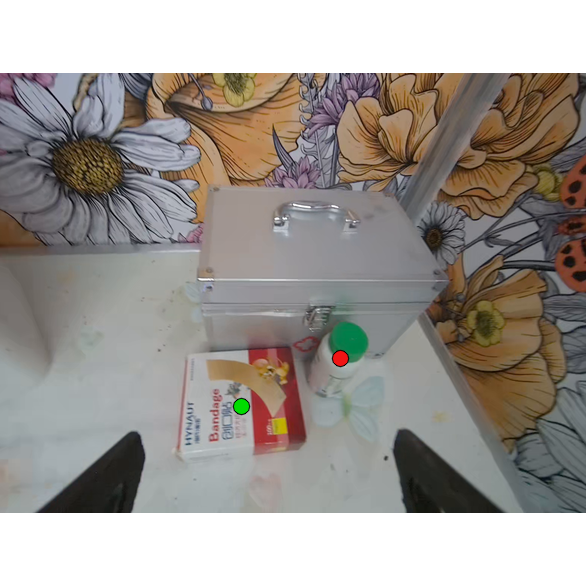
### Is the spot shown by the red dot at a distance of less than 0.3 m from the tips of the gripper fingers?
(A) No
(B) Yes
B

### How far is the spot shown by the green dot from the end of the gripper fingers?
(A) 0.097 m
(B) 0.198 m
B

